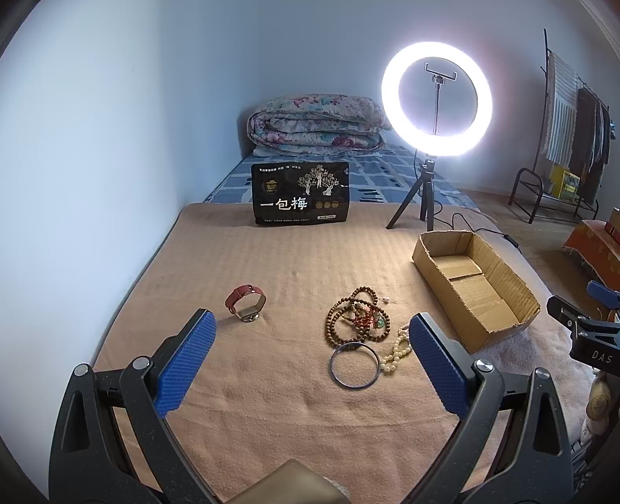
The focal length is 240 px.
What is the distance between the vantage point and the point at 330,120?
1093 mm

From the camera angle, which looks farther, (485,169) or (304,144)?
(485,169)

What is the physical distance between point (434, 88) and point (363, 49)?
1.276 metres

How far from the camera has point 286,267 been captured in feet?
1.569

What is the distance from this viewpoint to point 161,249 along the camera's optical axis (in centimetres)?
51.3

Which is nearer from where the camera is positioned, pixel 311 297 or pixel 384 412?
pixel 384 412

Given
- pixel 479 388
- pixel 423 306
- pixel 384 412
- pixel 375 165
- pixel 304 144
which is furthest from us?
pixel 304 144

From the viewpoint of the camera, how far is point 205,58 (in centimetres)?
60.0

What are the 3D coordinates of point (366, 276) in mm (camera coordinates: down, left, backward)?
(47, -109, -457)

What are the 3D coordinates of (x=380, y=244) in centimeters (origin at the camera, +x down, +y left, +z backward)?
(-1.6, -16.1, -54.2)

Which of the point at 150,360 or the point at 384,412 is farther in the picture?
the point at 384,412

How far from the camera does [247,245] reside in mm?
537

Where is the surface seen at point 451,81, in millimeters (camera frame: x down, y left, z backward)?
(-355, -298, -351)

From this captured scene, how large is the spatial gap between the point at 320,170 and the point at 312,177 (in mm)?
25

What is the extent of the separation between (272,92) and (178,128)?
106.9 centimetres

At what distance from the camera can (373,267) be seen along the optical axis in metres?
0.478

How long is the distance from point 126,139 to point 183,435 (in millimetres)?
543

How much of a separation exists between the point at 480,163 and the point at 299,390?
2.227 m

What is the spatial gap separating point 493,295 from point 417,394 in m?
0.281

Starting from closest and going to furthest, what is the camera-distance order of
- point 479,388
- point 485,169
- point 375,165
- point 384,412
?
point 479,388
point 384,412
point 375,165
point 485,169

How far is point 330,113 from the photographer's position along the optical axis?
3.436 feet

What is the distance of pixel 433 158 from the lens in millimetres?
477

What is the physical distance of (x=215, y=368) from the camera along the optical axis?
300 millimetres
